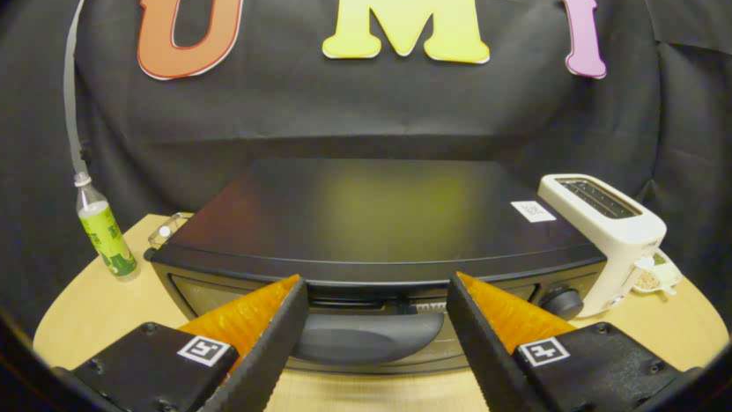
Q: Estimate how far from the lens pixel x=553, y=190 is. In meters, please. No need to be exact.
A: 0.34 m
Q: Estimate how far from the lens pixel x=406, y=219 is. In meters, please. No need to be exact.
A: 0.21 m
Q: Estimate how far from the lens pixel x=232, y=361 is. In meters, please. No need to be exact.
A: 0.07 m
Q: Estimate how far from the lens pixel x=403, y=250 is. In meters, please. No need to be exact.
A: 0.18 m
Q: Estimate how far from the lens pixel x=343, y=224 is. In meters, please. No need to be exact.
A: 0.21 m
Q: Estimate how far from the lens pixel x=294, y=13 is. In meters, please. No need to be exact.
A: 0.42 m
